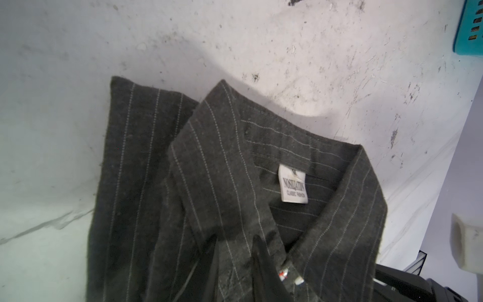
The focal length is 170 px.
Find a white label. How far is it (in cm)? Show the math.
Location: (292, 183)
Endpoints: (291, 168), (294, 202)
Span in pixels = sqrt((294 - 291)**2 + (202 - 168)**2) = 34 px
True span ~ 2.8 cm
Depth = focal length * true span / span in pixels = 170 * 2.8 / 34 = 14.0 cm
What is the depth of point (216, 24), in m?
0.110
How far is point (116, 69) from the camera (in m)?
0.092
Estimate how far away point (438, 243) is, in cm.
49.9
